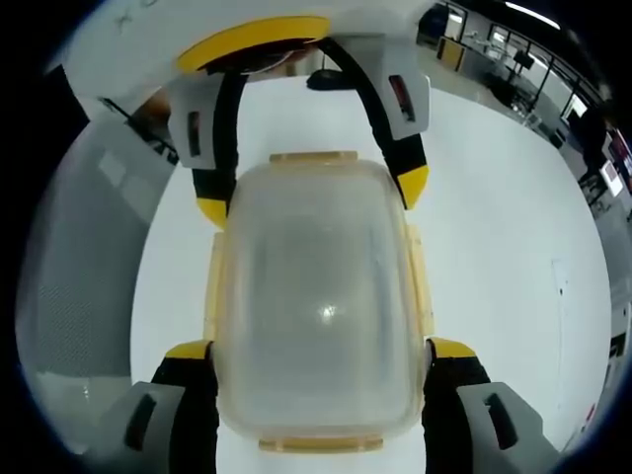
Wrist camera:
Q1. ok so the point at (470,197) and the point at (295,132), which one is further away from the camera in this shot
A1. The point at (295,132)

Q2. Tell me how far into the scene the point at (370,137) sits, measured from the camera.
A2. 10.0 inches

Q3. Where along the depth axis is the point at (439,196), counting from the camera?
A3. 8.4 inches

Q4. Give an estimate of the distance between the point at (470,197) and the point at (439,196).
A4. 2.1 inches

